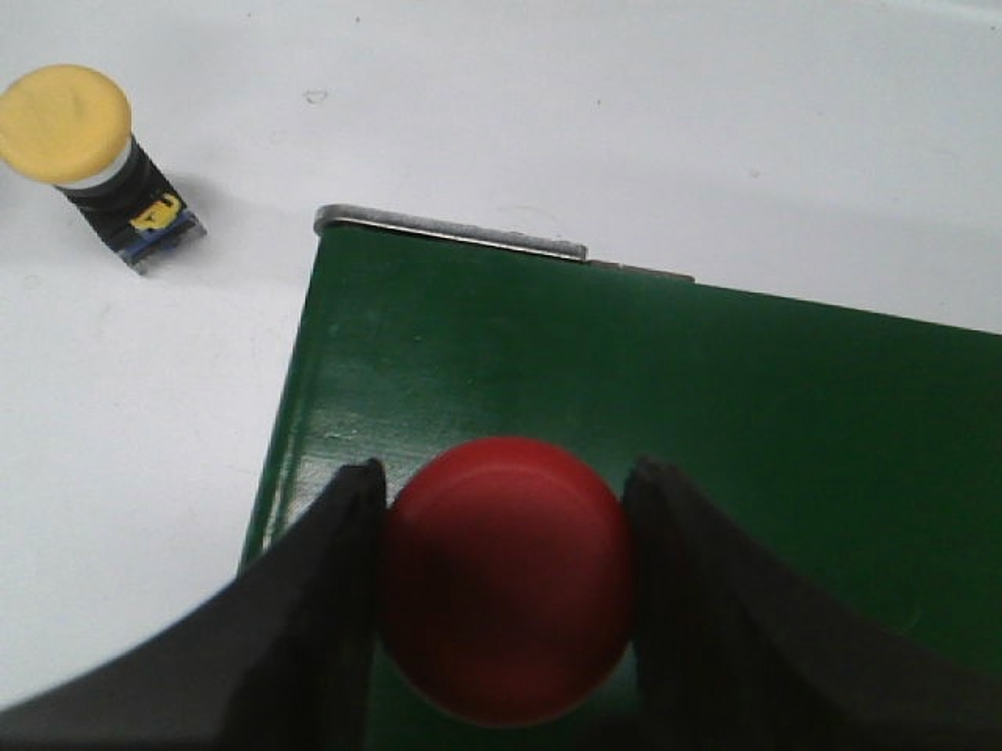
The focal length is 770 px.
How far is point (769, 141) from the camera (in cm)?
32.3
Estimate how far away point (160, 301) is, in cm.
28.6
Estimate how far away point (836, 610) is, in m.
0.079
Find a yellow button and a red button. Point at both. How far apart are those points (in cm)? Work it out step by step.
Yellow button: at (64, 113), depth ≈ 22.4 cm
Red button: at (506, 593), depth ≈ 11.1 cm
Offset in the image plane ≈ 16.3 cm
Depth offset = 22.4 - 11.1 = 11.3 cm
Straight-line distance = √(offset in the image plane² + depth offset²) = √(16.3² + 11.3²) = 19.8 cm
